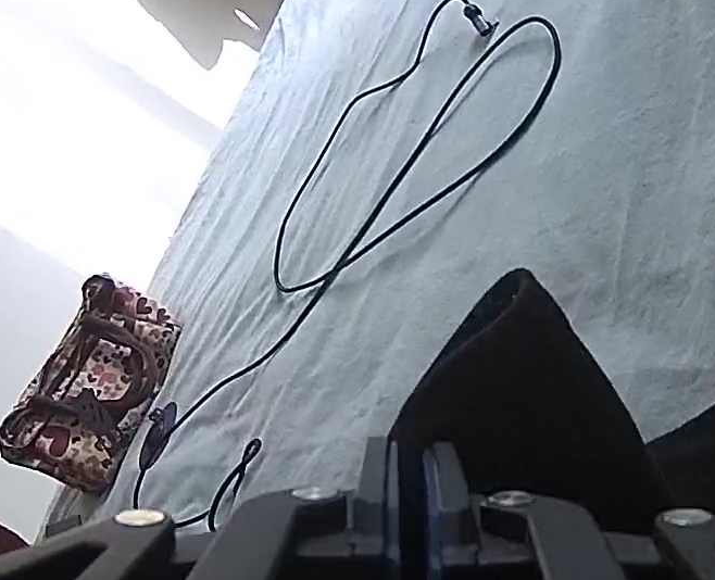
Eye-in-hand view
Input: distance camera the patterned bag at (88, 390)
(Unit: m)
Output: 0.99m
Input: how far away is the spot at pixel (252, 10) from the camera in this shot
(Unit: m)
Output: 2.27m
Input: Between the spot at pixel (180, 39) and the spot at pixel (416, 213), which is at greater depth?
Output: The spot at pixel (180, 39)
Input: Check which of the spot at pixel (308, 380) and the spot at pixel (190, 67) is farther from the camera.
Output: The spot at pixel (190, 67)
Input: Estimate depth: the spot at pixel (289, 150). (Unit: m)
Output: 1.05m
